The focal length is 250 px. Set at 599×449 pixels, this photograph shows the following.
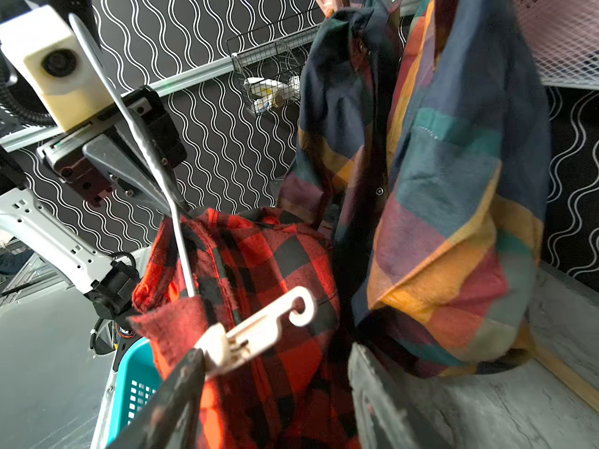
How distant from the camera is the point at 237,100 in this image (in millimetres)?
675

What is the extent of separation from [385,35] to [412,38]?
3.7 cm

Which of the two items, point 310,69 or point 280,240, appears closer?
point 310,69

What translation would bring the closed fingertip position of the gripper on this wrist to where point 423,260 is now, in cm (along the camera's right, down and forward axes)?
(8.7, -2.7, 7.4)

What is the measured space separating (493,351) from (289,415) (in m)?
0.170

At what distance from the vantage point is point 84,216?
2.210ft

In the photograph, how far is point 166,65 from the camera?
0.573 metres

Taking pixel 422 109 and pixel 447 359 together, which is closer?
pixel 422 109

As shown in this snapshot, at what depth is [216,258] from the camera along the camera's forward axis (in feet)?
0.731

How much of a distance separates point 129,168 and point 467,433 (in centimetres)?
45.3

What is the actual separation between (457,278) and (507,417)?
28.4 centimetres

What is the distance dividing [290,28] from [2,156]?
640 mm

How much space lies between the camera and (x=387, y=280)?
19.6 cm

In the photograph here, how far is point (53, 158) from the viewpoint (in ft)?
0.562

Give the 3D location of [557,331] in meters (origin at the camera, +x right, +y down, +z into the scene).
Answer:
(0.362, 0.141, 0.387)

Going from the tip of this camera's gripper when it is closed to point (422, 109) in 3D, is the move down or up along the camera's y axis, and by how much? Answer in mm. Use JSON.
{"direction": "up", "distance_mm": 108}

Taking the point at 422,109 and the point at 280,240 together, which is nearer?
the point at 422,109

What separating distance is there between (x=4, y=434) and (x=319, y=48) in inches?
30.79

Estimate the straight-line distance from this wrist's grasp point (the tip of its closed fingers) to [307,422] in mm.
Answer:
194

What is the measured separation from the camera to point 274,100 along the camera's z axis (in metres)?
0.577

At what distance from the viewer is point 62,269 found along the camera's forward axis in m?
0.413

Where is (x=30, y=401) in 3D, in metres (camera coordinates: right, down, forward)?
(-0.531, 0.325, 0.456)

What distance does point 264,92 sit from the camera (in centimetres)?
55.4

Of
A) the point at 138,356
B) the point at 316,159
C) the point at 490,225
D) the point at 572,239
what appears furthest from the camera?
the point at 572,239

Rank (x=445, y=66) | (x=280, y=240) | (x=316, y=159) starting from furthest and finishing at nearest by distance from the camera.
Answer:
1. (x=316, y=159)
2. (x=280, y=240)
3. (x=445, y=66)

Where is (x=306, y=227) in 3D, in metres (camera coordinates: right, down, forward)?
(0.008, 0.004, 0.357)

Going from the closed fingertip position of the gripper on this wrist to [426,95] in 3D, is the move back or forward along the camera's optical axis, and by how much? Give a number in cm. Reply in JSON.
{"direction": "forward", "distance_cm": 4.4}
